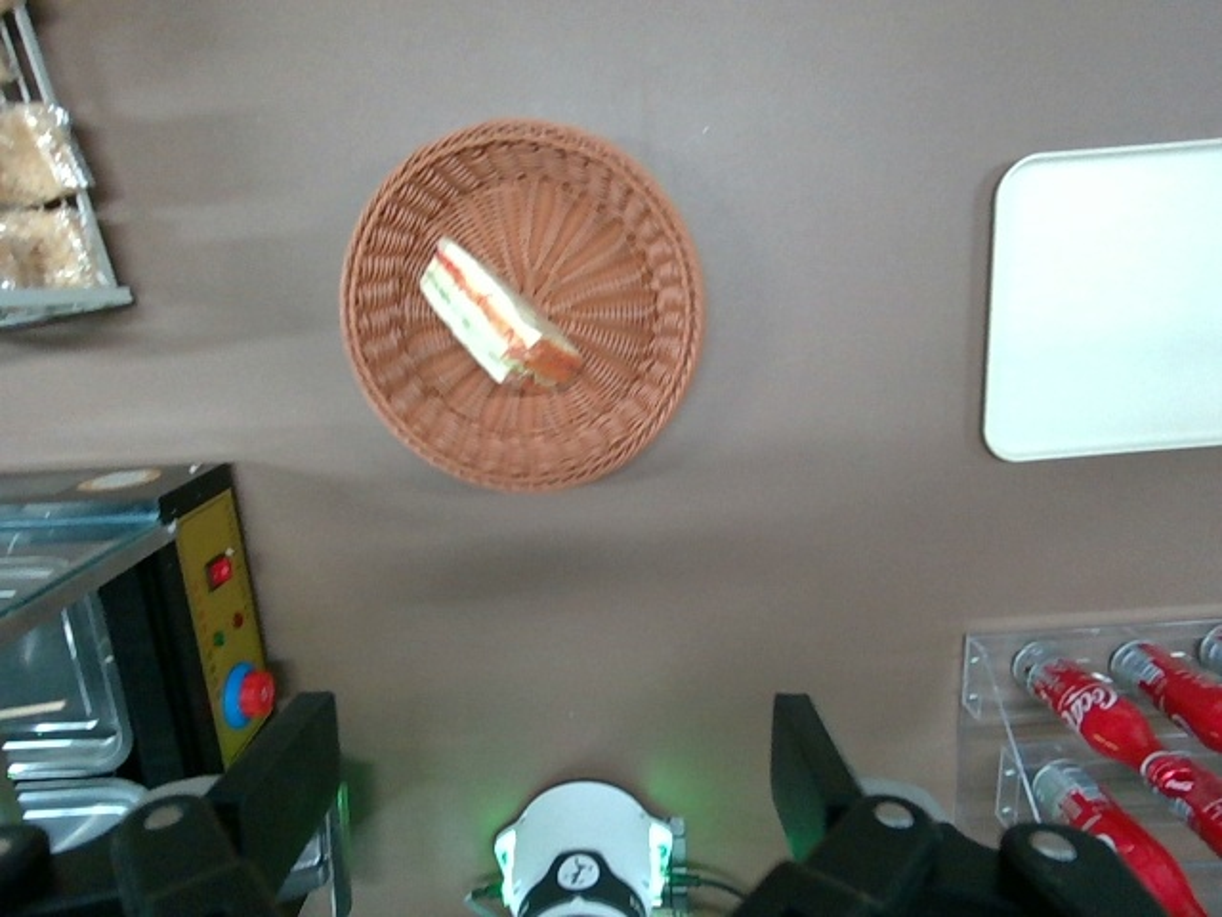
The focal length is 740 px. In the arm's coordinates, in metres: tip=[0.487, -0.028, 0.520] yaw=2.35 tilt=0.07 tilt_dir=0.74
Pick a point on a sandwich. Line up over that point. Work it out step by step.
Sandwich: pixel (501, 316)
Where the gripper would land: (600, 393)
Gap right in the image ≈ -0.071 m
Gap up in the image ≈ 0.070 m
Image right, in the arm's axes = (cos(yaw), sin(yaw)) = (cos(2.35), sin(2.35)) = (-0.703, 0.711)
Image up, in the arm's axes = (-sin(yaw), cos(yaw)) = (-0.711, -0.703)
Move = gap right × image right + gap up × image up = -0.071 × (-0.703, 0.711) + 0.070 × (-0.711, -0.703) = (0.000, -0.100) m
Goal = tip + move = (0.487, -0.028) + (0.000, -0.100) = (0.487, -0.128) m
Distance to move = √(0.000² + (-0.100)²) = 0.100 m
Lined up before the move (within 0.02 m)? 0.100 ≥ 0.02, so no
